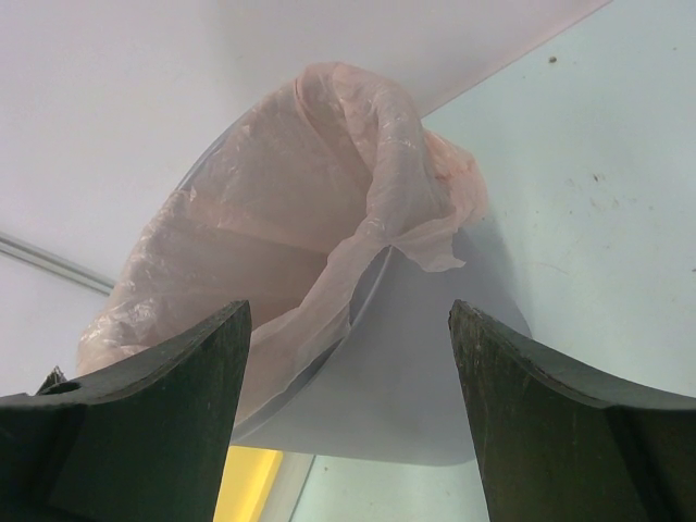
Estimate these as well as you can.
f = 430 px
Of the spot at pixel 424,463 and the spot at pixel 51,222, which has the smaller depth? The spot at pixel 424,463.
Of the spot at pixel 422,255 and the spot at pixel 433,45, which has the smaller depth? The spot at pixel 422,255.
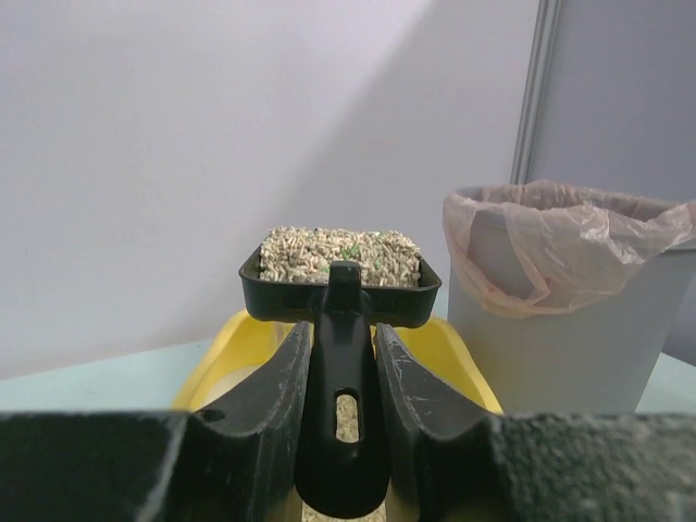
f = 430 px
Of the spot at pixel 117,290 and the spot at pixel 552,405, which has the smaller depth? The spot at pixel 552,405.
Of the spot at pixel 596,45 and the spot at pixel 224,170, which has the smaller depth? The spot at pixel 224,170.
